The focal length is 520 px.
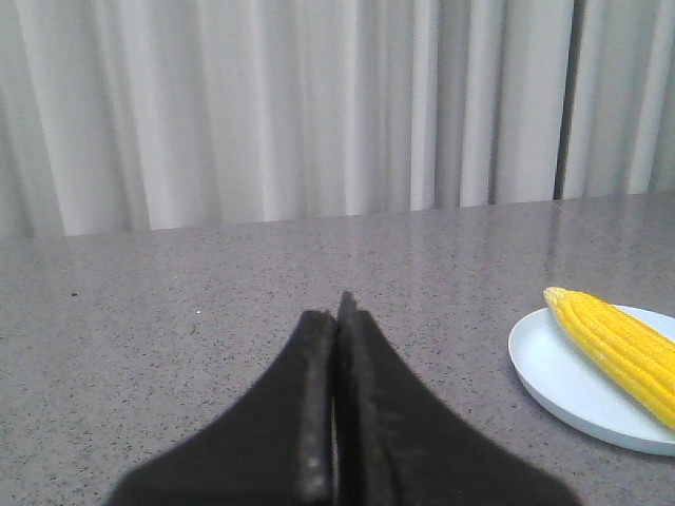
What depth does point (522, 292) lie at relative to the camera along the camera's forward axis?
0.569 metres

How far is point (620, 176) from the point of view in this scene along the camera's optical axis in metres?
0.886

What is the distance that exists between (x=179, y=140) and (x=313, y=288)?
33.7cm

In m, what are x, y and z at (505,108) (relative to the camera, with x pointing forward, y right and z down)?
(0.838, 0.270, -0.196)

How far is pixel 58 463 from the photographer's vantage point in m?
0.366

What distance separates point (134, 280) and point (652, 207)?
2.506 ft

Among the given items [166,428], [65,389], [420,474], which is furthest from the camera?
[65,389]

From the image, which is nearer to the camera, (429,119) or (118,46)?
(118,46)

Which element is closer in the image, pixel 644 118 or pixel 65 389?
pixel 65 389

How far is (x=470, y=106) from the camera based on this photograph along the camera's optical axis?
2.658ft

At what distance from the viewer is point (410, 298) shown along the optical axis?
0.567 metres

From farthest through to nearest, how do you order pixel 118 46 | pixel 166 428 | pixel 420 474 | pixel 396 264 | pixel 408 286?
pixel 118 46 → pixel 396 264 → pixel 408 286 → pixel 166 428 → pixel 420 474

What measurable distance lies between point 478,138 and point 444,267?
0.285 metres

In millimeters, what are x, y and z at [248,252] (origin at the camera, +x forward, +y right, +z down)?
(707, -123, 31)

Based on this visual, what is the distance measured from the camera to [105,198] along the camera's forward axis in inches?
31.48

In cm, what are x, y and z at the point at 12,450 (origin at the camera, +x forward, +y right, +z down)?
(37.9, -23.8, 16.1)

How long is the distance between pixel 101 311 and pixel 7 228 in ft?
1.125

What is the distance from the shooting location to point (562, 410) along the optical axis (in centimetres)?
37.3

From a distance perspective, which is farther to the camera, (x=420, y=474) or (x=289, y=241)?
(x=289, y=241)

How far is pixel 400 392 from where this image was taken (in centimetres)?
8.2

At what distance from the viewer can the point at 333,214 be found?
2.787ft

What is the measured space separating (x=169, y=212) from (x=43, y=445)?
1.495ft

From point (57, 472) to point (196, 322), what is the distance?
19.9 cm
